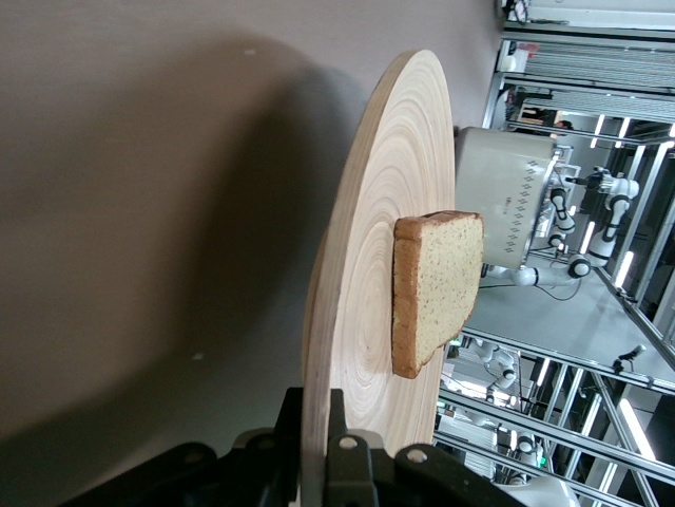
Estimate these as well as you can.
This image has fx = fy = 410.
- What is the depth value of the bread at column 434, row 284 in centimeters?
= 24.3
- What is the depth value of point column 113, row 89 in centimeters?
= 11.6
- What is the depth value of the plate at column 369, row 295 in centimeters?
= 20.2
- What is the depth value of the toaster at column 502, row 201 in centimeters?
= 69.8
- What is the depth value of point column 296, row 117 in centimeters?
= 21.4
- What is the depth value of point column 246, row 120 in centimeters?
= 17.4
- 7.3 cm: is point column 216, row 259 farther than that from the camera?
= Yes
